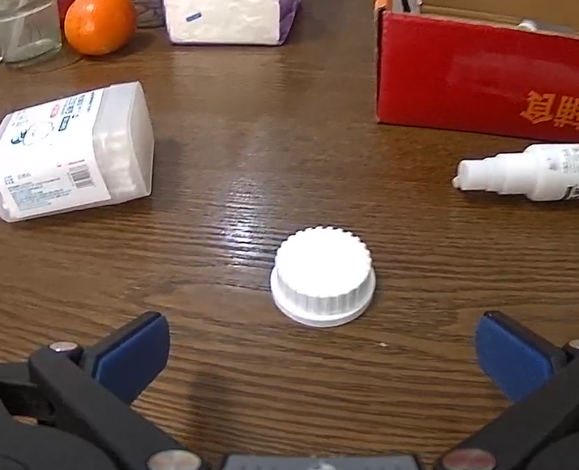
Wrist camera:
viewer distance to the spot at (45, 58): 40.7 centimeters
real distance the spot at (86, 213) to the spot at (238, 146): 9.4 centimeters
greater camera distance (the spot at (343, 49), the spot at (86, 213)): the spot at (343, 49)
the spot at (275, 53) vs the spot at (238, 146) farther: the spot at (275, 53)
